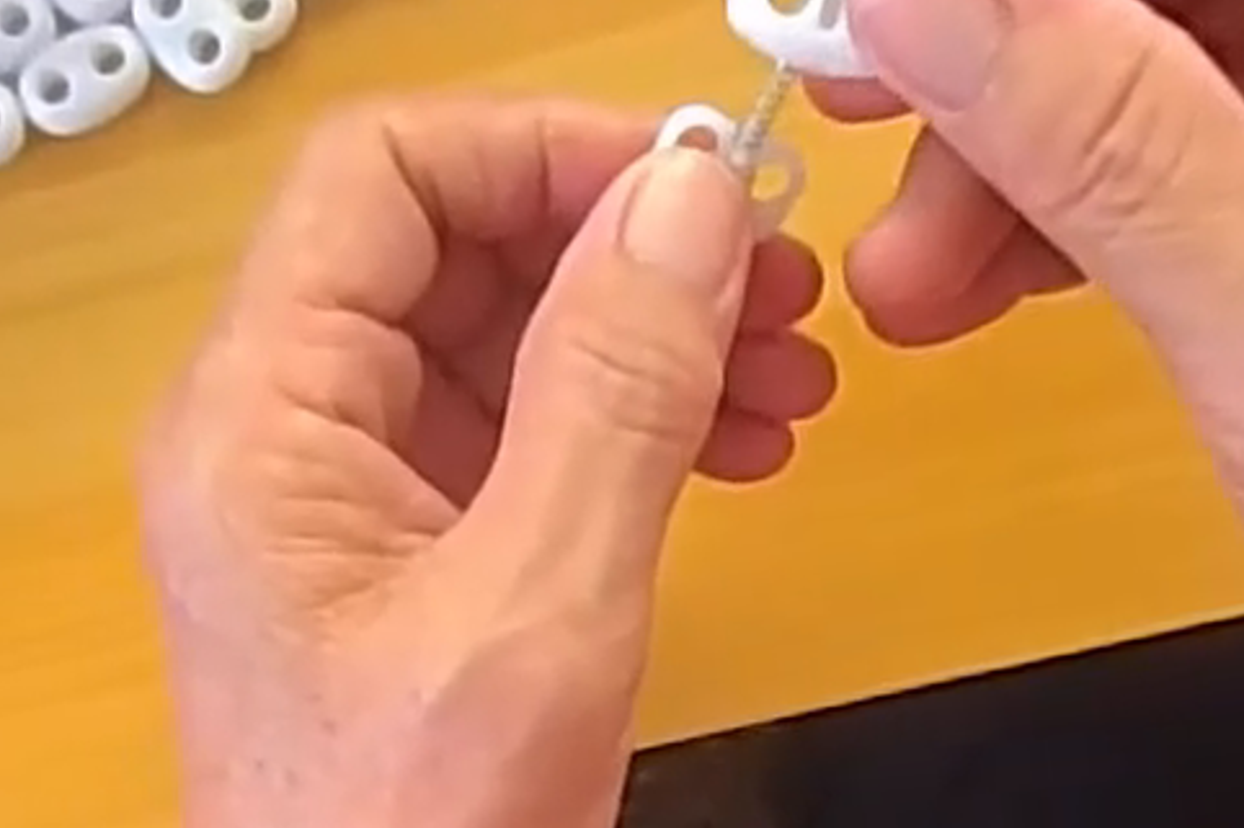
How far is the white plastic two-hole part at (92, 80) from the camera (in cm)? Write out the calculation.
Edges: (23, 112), (145, 48)
Actual span ≈ 2.3 cm
Span in pixels = √((145 − 23)² + (112 − 48)²) = 138 px
Focal length ≈ 1870 px
Distance from the camera = focal length × actual span / span in pixels = 1870 × 2.3 / 138 = 31.2 cm
